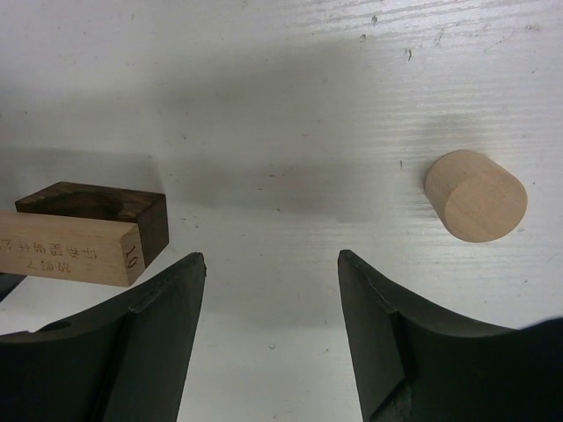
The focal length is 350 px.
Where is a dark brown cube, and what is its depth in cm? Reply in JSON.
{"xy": [65, 198], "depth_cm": 16.5}
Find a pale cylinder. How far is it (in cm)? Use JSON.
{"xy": [479, 201], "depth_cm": 12.3}
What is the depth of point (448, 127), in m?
0.141
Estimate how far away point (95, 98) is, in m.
0.159
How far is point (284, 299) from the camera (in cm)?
18.9
